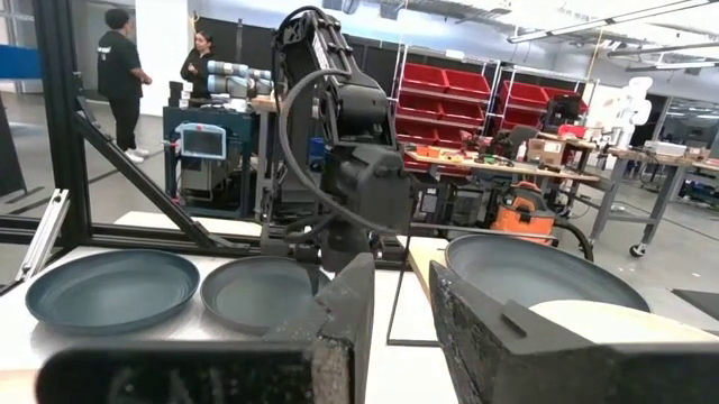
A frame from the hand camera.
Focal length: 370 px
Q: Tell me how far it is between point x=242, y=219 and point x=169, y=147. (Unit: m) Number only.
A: 0.71
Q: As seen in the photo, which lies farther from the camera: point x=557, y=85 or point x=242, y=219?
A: point x=557, y=85
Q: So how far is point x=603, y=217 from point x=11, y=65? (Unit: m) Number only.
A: 5.50
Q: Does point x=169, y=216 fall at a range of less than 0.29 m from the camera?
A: no
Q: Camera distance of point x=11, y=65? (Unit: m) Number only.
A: 3.29
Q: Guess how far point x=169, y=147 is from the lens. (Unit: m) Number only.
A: 2.51
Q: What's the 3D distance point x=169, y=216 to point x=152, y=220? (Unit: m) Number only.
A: 0.15
